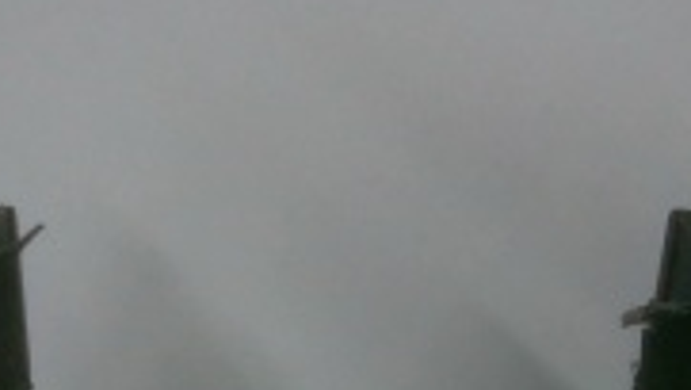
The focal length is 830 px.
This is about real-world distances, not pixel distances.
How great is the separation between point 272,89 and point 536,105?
0.158 feet

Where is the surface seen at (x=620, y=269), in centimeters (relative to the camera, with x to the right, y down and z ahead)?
(4.4, 1.2, 13.9)

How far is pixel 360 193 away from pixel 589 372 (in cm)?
4.6

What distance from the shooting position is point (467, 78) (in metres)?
0.16

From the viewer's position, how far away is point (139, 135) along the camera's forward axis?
0.486 feet

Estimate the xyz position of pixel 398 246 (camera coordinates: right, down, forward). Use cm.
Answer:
(0.8, 0.9, 13.9)

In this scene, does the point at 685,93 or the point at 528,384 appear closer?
the point at 528,384

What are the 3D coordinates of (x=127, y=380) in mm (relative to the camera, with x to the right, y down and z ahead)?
(-33, 28, 125)

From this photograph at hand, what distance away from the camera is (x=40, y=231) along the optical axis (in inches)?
5.38

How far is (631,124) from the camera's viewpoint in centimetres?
15.4

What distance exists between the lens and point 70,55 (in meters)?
0.16

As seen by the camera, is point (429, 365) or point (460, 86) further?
point (460, 86)

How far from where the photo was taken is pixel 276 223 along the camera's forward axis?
14.0 centimetres

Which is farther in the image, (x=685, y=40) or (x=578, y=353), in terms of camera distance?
(x=685, y=40)

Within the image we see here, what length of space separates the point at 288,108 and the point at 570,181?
2.01 inches

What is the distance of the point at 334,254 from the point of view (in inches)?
5.42

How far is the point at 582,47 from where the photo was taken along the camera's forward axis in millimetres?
163

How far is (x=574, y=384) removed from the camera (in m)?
0.13

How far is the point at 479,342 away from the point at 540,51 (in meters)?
0.06

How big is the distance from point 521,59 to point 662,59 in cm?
2.6
